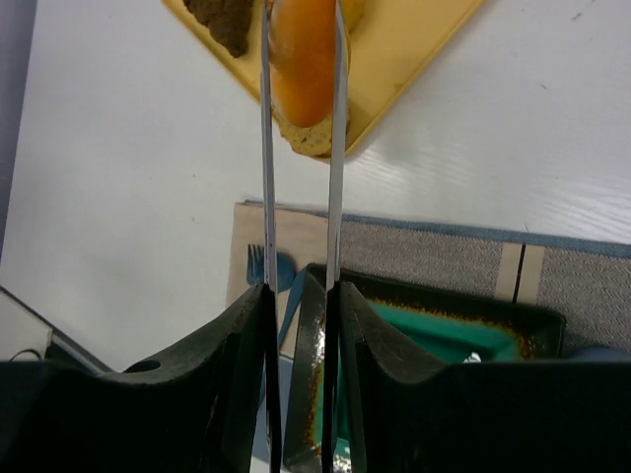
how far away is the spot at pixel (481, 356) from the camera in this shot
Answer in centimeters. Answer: 30.4
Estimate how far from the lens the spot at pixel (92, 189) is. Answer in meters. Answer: 0.509
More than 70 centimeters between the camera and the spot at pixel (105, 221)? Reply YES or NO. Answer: NO
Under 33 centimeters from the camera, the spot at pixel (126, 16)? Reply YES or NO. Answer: NO
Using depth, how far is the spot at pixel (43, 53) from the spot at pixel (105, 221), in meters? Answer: 0.256
